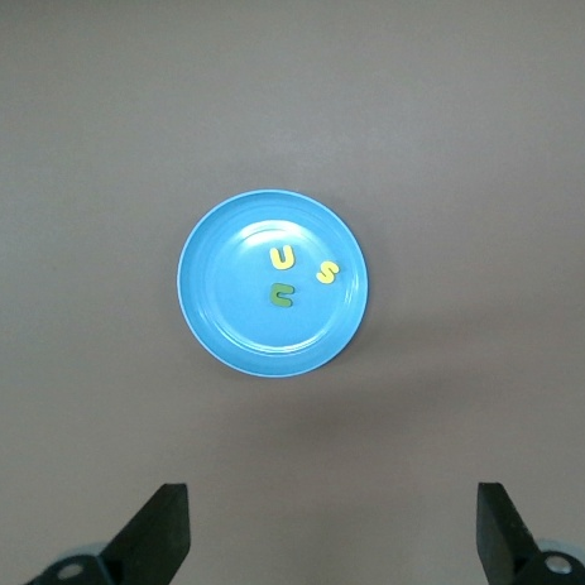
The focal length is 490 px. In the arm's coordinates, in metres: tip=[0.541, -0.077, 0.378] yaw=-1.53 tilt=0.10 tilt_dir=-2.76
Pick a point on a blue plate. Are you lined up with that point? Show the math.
Blue plate: pixel (273, 271)
Going straight down, the gripper lands at: (343, 304)
Gap right in the picture ≈ -0.074 m
Gap up in the picture ≈ 0.037 m
Picture right, in the arm's axes = (cos(yaw), sin(yaw)) = (cos(-1.53), sin(-1.53)) = (0.041, -0.999)
Picture up, in the arm's axes = (-sin(yaw), cos(yaw)) = (0.999, 0.041)
Move = gap right × picture right + gap up × picture up = -0.074 × (0.041, -0.999) + 0.037 × (0.999, 0.041) = (0.034, 0.075) m
Goal = tip + move = (0.541, -0.077) + (0.034, 0.075) = (0.575, -0.002) m
Distance to move = √(0.034² + 0.075²) = 0.082 m
Lined up (within 0.02 m)? 0.082 ≥ 0.02, so no
